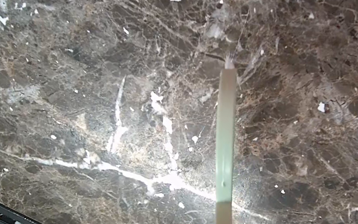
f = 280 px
If I'm looking through this camera, how far away is the spot at pixel (223,0)? Answer in m. Just the number.
0.240
How far away does the spot at pixel (319,80) sit from the point where this was shot? Answer in m. Just the number.
0.224
Quick one: depth of the spot at pixel (297,62)? Answer in m. Just the number.
0.228
